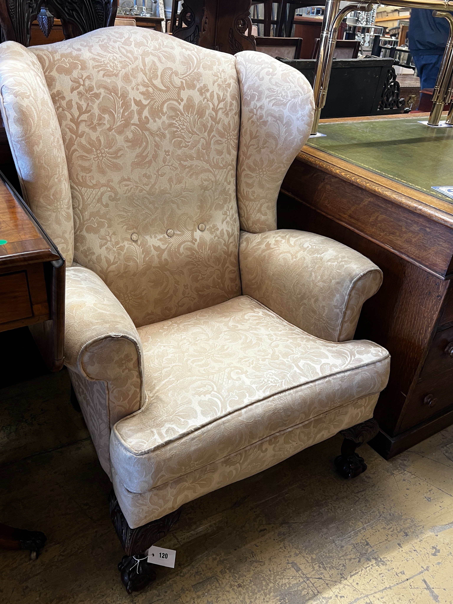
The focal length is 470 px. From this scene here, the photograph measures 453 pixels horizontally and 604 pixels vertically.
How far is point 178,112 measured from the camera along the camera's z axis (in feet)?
3.87

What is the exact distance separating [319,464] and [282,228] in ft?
2.49

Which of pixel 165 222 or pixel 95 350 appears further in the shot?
pixel 165 222

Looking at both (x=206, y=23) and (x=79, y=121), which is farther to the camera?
(x=206, y=23)

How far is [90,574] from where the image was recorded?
3.47ft

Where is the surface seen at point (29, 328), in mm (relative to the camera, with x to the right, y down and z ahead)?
(-539, 71, 1275)

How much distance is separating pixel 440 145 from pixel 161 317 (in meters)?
1.13

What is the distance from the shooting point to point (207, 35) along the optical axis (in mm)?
1686

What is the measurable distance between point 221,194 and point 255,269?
0.23 m

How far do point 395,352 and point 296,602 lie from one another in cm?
66

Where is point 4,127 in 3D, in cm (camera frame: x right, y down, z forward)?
(-50, -39, 104)

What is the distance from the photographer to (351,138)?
1.59 m

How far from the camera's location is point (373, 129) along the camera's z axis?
67.7 inches

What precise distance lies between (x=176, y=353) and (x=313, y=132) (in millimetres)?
956

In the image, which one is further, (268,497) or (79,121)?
(268,497)

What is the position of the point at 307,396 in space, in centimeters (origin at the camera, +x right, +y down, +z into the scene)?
(18, 21, 101)

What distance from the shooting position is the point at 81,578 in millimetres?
1047

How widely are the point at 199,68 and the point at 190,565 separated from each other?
4.01ft

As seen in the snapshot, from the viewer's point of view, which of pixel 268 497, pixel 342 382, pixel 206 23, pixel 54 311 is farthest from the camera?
pixel 206 23

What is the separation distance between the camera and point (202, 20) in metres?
1.65

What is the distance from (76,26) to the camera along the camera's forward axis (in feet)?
4.01

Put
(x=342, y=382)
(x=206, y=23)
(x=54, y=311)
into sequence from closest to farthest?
(x=54, y=311) < (x=342, y=382) < (x=206, y=23)

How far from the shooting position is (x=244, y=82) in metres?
1.26
